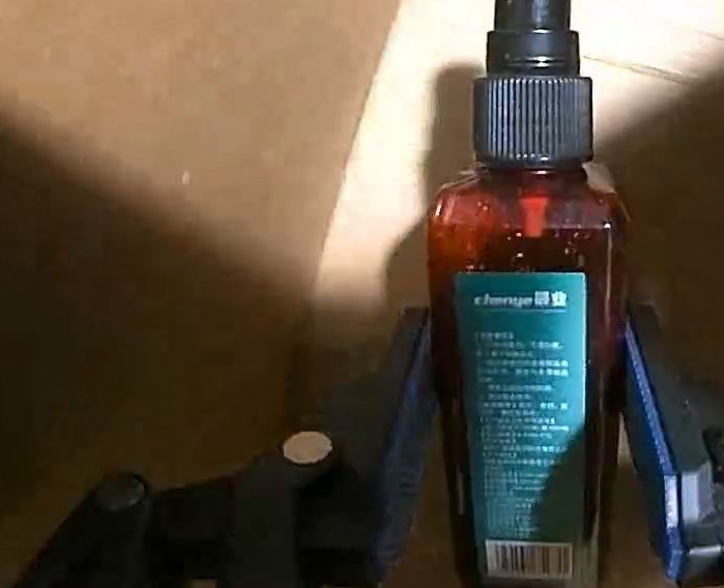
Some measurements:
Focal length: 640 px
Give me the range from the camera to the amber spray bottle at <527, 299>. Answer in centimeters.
Approximately 10.1 centimeters.
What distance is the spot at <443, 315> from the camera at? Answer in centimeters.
Approximately 10.7 centimeters.
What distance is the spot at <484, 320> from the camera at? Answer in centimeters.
Approximately 10.4 centimeters.
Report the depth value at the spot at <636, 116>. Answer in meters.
Approximately 0.151 meters.
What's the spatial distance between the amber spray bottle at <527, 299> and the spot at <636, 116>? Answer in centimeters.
Approximately 8.2 centimeters.
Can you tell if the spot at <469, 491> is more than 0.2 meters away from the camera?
No.
